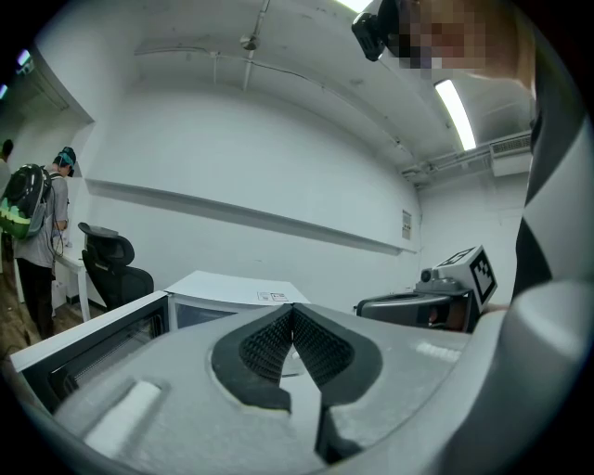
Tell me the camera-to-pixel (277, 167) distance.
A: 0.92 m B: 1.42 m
B: 1.42 m

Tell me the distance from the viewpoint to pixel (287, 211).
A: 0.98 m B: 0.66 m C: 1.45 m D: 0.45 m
C: 1.45 m

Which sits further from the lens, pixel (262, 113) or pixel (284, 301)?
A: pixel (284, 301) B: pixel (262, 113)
B: pixel (262, 113)

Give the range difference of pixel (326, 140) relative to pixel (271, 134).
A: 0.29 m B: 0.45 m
A: 0.29 m

